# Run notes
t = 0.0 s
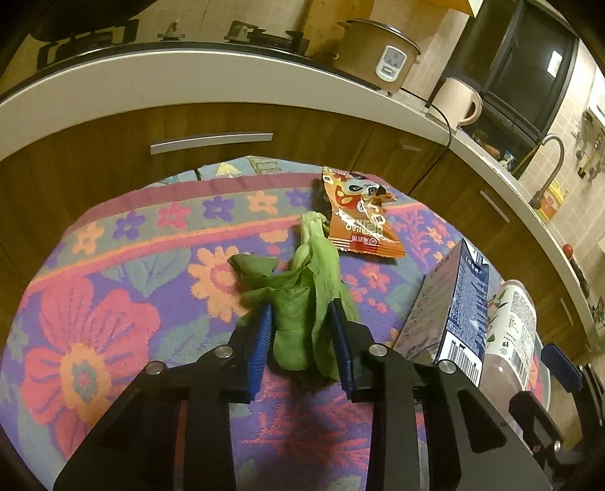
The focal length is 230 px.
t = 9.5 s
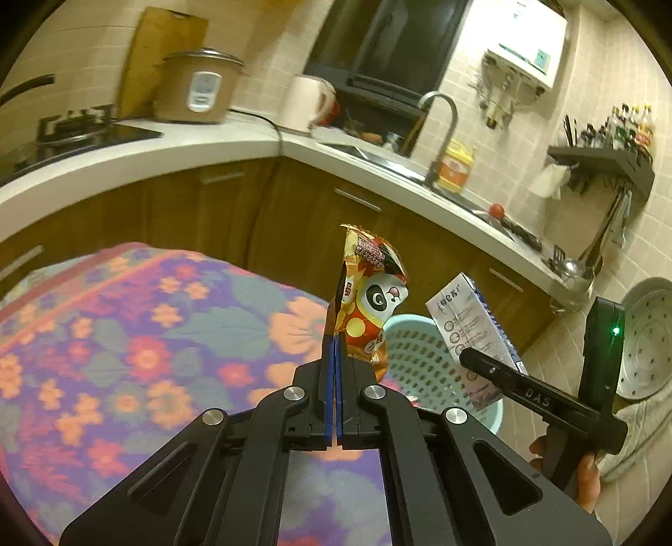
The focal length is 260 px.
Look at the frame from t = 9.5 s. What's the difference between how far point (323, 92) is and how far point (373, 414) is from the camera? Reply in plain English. Along the optical axis, point (323, 92) lies beyond point (373, 414) by 26.7 inches.
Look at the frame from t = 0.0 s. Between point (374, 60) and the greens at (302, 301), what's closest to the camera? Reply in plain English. The nearer to the camera, of point (374, 60) and the greens at (302, 301), is the greens at (302, 301).
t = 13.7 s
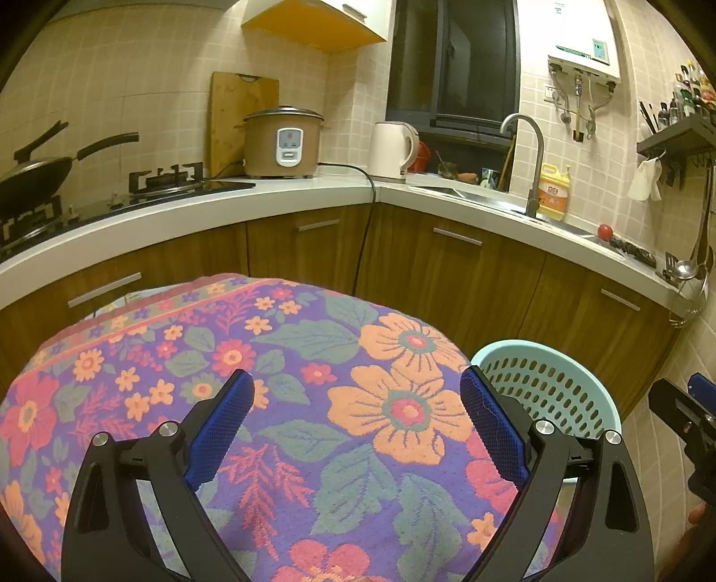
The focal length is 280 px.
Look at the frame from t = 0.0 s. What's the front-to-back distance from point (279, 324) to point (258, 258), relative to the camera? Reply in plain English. Taking point (279, 324) as the reference, point (258, 258) is farther away by 1.2 inches.
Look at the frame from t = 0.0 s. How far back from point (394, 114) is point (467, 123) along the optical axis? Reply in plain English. Compared with point (394, 114), point (467, 123) is farther from the lens by 12.6 inches.
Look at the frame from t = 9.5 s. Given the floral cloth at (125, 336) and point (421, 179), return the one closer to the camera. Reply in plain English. The floral cloth at (125, 336) and point (421, 179) differ in depth, and the closer of them is the floral cloth at (125, 336).
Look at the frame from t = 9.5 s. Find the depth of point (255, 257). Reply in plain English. The depth of point (255, 257) is 34.3 inches.
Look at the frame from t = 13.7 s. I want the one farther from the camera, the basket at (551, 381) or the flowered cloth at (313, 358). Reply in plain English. Between the basket at (551, 381) and the flowered cloth at (313, 358), the more distant from the lens is the basket.
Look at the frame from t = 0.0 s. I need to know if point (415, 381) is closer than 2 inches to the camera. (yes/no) No
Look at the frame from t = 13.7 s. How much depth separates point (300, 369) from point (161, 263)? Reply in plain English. Relative to the camera, point (161, 263) is deeper than point (300, 369) by 5.1 inches.
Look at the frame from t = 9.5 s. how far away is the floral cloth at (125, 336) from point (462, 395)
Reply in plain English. Straight-line distance, point (462, 395) to the floral cloth at (125, 336): 21.4 inches.
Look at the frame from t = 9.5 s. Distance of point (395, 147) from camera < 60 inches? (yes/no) Yes
